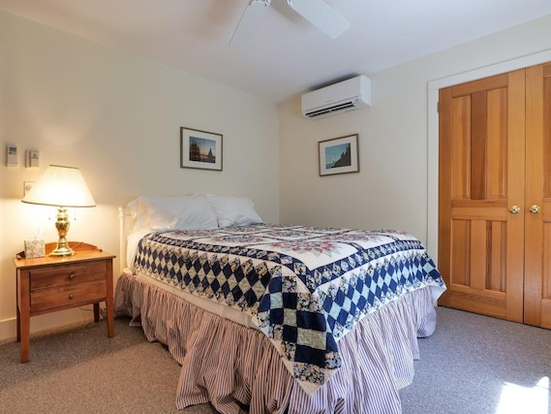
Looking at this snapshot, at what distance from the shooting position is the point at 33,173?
7.04ft

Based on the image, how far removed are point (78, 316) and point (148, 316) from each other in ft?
2.55

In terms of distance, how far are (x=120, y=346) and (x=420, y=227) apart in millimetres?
2691

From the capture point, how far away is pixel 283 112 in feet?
13.2

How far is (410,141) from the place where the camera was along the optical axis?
2.94 m

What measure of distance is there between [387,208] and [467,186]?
2.33 feet

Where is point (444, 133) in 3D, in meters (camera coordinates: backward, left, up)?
(-2.74, -1.53, 0.67)

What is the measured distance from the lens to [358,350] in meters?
1.37

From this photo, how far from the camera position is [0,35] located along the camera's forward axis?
2016 millimetres

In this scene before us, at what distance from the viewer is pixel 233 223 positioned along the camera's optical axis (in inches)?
114

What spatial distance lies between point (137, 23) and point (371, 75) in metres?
2.27

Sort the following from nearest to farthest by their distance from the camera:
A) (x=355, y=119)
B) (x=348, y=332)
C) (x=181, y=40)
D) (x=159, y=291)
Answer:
(x=348, y=332) < (x=159, y=291) < (x=181, y=40) < (x=355, y=119)

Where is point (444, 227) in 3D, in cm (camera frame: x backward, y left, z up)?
(-276, -154, -18)

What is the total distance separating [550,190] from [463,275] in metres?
0.92

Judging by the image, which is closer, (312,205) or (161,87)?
(161,87)

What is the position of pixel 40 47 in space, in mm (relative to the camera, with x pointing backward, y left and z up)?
(-2175, 1765, 1198)

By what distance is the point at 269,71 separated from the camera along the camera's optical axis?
3.09 meters

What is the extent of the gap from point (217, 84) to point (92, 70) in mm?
1282

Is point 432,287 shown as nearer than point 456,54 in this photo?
Yes

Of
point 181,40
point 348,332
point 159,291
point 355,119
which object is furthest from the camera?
point 355,119

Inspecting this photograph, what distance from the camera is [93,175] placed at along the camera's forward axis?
2.43 meters

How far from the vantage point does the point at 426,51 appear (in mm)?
2778

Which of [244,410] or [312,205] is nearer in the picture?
[244,410]
